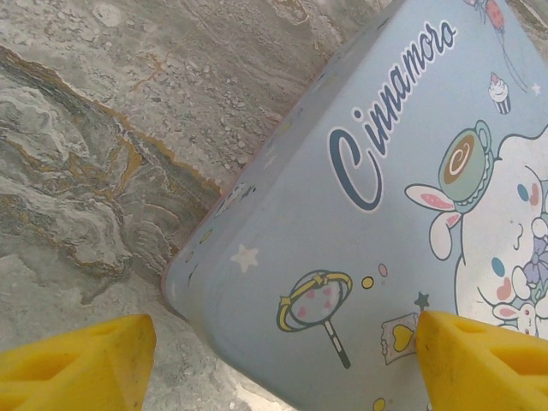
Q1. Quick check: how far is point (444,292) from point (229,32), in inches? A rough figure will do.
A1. 6in

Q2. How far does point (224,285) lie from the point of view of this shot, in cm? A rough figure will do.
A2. 7cm

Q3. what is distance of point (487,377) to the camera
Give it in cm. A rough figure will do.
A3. 6cm

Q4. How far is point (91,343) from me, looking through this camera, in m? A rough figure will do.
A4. 0.07m

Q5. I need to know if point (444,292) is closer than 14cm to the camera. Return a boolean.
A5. true

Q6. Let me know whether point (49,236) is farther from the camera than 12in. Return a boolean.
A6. false

